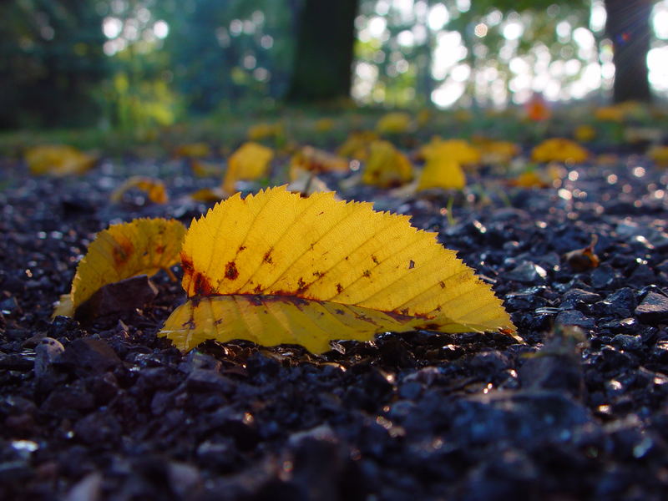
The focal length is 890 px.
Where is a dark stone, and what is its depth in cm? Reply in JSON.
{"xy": [118, 298], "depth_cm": 20.3}
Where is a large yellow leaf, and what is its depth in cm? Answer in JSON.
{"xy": [321, 275], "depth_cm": 17.4}
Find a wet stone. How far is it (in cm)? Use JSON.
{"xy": [88, 356], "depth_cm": 17.2}
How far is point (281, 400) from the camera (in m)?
0.160
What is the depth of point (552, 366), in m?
0.153
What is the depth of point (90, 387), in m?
0.164
